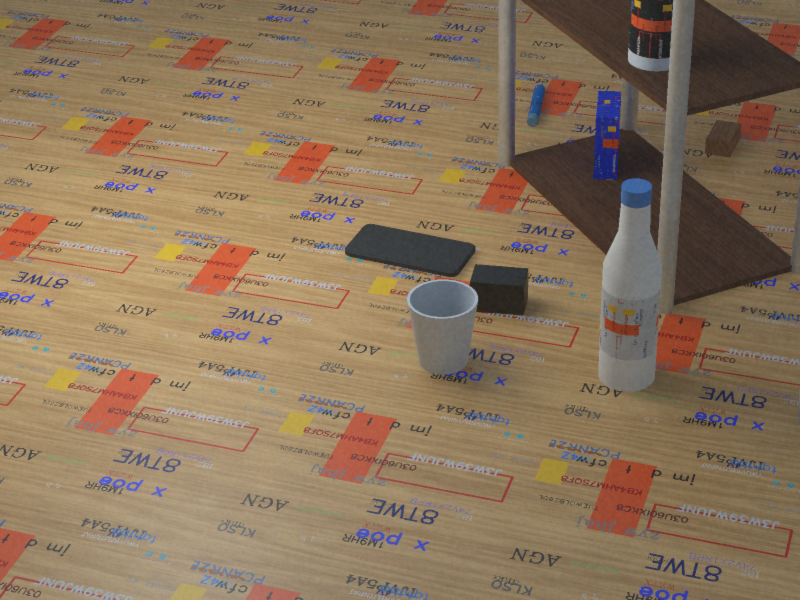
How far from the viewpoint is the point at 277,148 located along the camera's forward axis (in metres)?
2.25

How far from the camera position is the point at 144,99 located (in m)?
2.39

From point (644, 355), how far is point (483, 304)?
0.22 metres

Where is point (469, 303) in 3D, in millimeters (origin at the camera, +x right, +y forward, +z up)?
(74, 1811, -4)

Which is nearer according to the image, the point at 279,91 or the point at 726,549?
the point at 726,549

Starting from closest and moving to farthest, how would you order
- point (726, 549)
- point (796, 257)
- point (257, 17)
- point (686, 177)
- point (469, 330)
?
1. point (726, 549)
2. point (469, 330)
3. point (796, 257)
4. point (686, 177)
5. point (257, 17)

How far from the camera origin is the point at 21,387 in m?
1.82

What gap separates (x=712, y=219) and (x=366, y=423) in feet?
1.84

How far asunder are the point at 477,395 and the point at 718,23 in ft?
1.76

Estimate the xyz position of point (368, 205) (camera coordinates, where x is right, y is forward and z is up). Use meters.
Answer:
(-0.039, 2.119, 0.118)

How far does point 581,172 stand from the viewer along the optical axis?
84.95 inches

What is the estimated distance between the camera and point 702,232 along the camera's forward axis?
2026 mm

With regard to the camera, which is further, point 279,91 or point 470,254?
point 279,91

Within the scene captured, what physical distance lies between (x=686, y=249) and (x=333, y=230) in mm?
427

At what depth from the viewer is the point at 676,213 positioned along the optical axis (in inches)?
71.94

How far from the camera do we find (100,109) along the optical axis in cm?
236.4

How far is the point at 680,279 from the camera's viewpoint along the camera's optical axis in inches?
76.43

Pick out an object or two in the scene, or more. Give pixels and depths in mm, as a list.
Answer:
- cup [442,324]: 1765 mm
- box [500,289]: 1888 mm
